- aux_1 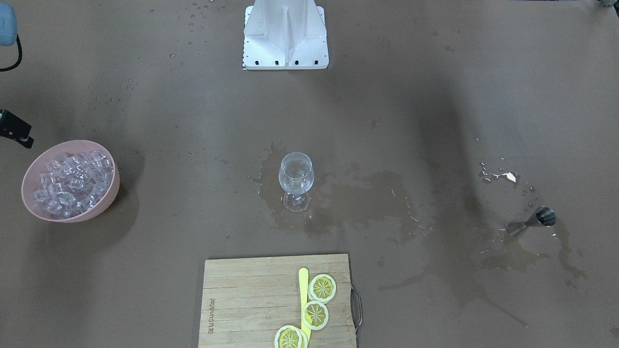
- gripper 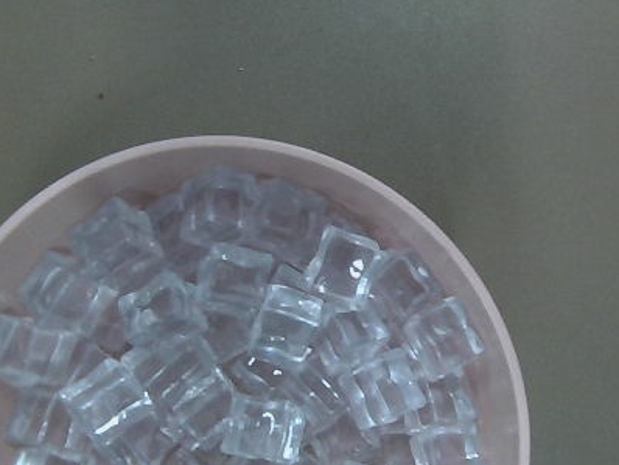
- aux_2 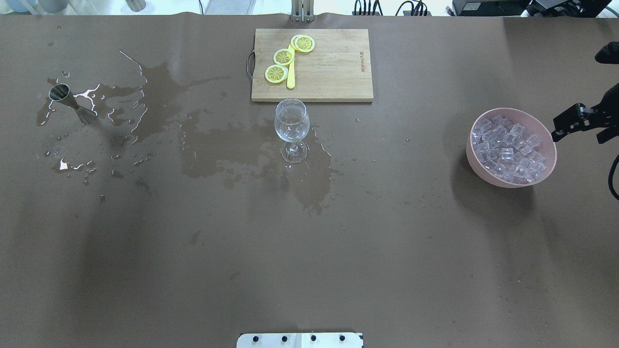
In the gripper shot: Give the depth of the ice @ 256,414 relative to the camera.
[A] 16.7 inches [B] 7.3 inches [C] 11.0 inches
[C]
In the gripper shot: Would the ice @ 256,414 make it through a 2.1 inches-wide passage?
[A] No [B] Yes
[B]
